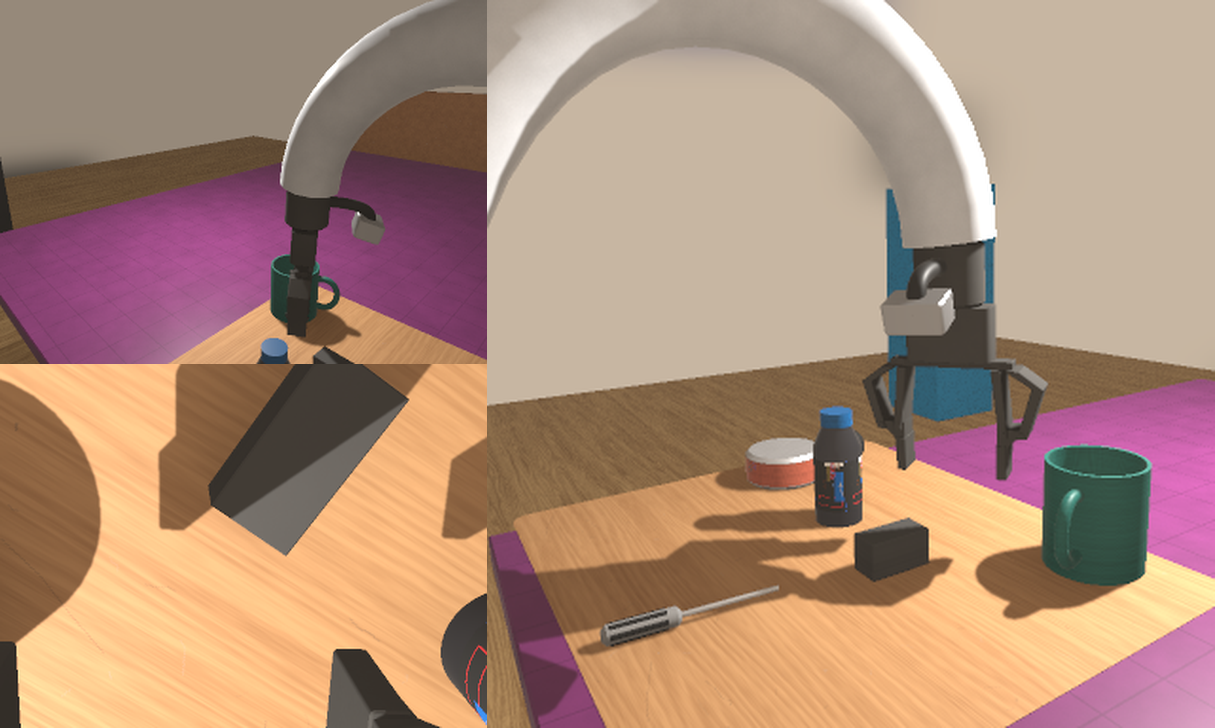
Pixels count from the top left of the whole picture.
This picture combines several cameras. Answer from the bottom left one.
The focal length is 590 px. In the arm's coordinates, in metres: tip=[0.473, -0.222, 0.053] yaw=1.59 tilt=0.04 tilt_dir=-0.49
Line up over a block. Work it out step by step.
Block: pixel (303, 444)
Where the gripper would land: (178, 588)
Gap right in the picture: about 0.034 m
Gap up in the picture: about 0.055 m
Picture right, in the arm's axes = (cos(yaw), sin(yaw)) = (cos(1.59), sin(1.59)) = (-0.019, 1.000)
Picture up, in the arm's axes = (-sin(yaw), cos(yaw)) = (-1.000, -0.019)
Move = gap right * picture right + gap up * picture up = 0.034 * (-0.019, 1.000) + 0.055 * (-1.000, -0.019) = (-0.056, 0.033) m
Target = tip + move = (0.473, -0.222) + (-0.056, 0.033) = (0.417, -0.189) m
Length of the move = sqrt((-0.056)^2 + 0.033^2) = 0.065 m
Lined up already (within 0.02 m)? 0.065 >= 0.02, so no
